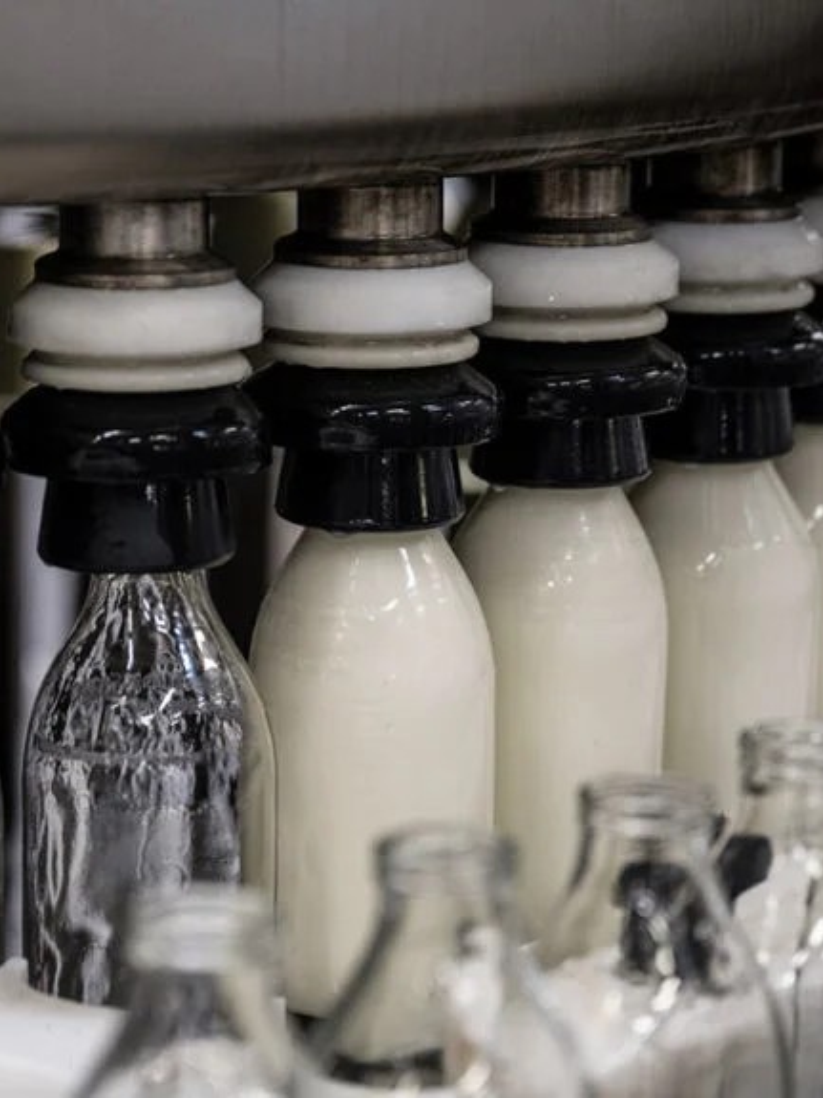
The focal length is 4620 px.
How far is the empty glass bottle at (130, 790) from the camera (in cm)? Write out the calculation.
Edge pixels: (109, 575), (114, 1004)
Actual size ≈ 13.6 cm
Apparent size = √((114 − 109)² + (1004 − 575)²) = 429 px
Depth = focal length × actual size / apparent size = 4620 × 13.6 / 429 = 146.5 cm
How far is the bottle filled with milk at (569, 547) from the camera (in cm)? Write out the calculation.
Edge pixels: (573, 166), (540, 924)
Actual size ≈ 25.1 cm
Apparent size = √((573 − 540)² + (924 − 166)²) = 759 px
Depth = focal length × actual size / apparent size = 4620 × 25.1 / 759 = 152.8 cm
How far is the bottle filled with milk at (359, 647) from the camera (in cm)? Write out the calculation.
Edge pixels: (338, 185), (328, 1009)
Actual size ≈ 26.0 cm
Apparent size = √((338 − 328)² + (1009 − 185)²) = 824 px
Depth = focal length × actual size / apparent size = 4620 × 26.0 / 824 = 145.8 cm
